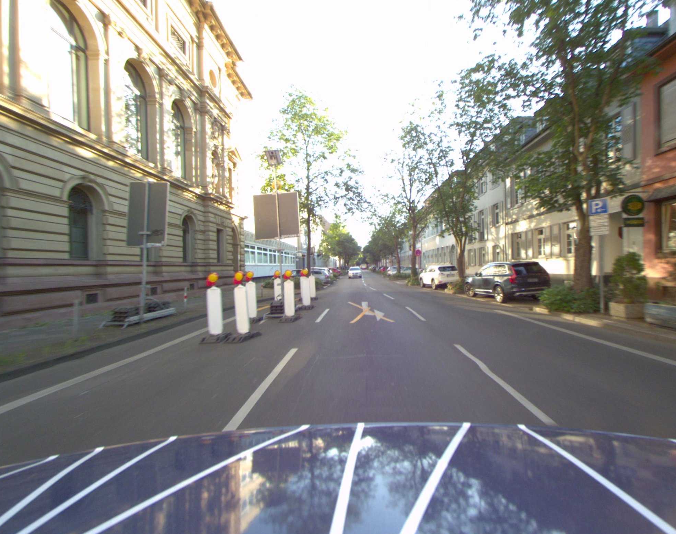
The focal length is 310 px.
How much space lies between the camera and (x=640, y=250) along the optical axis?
10.6 meters

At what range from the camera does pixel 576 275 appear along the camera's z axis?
907 centimetres

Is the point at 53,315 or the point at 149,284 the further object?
the point at 149,284

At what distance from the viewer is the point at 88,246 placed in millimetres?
11701

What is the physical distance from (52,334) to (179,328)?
112 inches

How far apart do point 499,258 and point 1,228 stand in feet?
80.8

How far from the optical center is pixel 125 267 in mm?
12598

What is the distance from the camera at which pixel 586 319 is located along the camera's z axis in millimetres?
8210

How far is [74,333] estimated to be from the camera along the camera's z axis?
8.83 metres

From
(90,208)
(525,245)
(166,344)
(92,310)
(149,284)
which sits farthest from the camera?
(525,245)

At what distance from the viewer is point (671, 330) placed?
602 centimetres

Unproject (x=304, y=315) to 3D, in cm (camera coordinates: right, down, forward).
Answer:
(-113, 173, 1134)

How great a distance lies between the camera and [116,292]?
12.0m

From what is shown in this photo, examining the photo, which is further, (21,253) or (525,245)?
(525,245)

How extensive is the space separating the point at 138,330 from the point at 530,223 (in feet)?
64.9

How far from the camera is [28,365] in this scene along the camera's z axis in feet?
20.2

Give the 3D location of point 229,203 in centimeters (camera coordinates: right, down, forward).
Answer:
(-684, -408, 2067)

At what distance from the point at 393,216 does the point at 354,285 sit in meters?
12.9

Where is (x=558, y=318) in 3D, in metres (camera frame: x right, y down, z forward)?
(6.76, 1.58, 9.01)

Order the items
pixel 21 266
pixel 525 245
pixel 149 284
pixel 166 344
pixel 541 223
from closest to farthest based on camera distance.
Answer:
pixel 166 344, pixel 21 266, pixel 149 284, pixel 541 223, pixel 525 245

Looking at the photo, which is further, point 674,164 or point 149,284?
point 149,284

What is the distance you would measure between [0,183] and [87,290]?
3633mm

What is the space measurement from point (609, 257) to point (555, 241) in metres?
3.01
